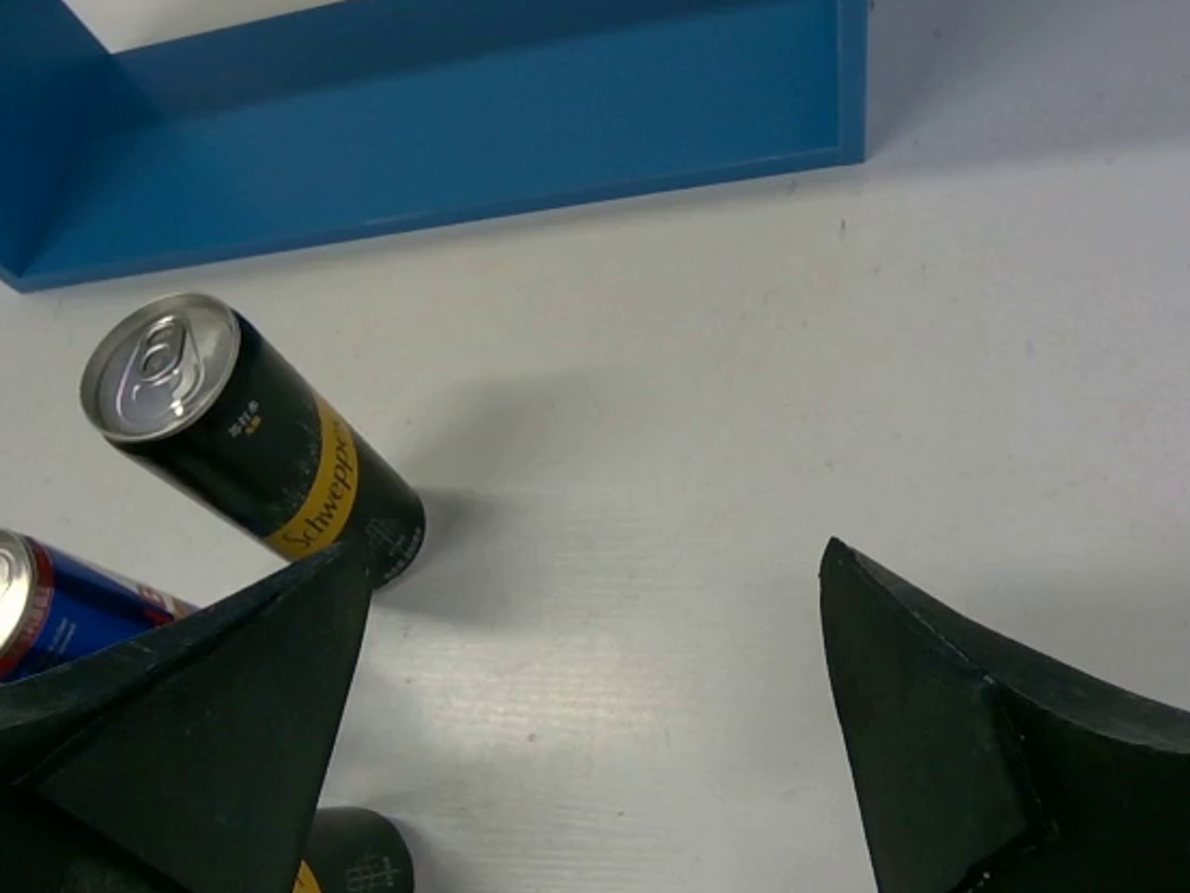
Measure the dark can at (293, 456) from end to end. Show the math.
Physical size ≈ 14.6 cm
Edge pixels: (107, 335), (421, 539)
Size in the image = √((421 - 107)² + (539 - 335)²) = 374 px
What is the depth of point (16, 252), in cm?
50.6
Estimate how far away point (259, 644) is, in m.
0.106
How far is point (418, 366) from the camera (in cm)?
41.8
